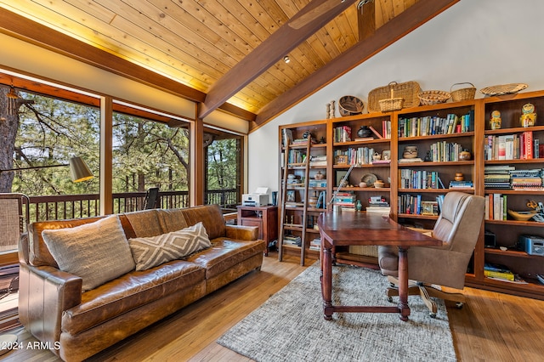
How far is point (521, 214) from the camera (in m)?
2.605
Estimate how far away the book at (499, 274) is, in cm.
266.6
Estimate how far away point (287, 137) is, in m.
4.012
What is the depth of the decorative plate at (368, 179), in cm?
360.7
